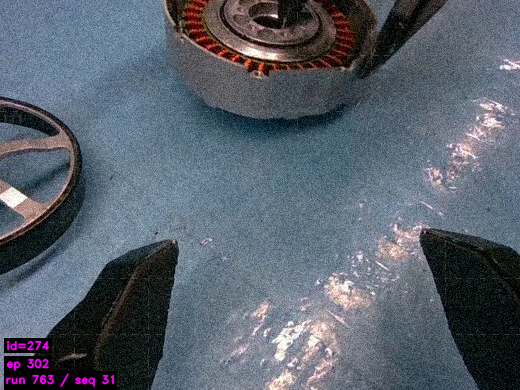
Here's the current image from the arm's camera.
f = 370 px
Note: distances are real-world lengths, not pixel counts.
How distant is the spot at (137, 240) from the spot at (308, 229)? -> around 0.065 m
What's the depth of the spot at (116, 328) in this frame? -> around 0.066 m
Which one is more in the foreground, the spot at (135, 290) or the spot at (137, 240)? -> the spot at (135, 290)
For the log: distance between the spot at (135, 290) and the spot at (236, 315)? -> around 0.055 m
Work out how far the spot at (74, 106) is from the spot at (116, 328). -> around 0.150 m
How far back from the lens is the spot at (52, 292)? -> around 0.130 m
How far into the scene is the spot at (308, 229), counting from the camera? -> around 0.140 m
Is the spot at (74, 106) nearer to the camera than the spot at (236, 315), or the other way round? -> the spot at (236, 315)
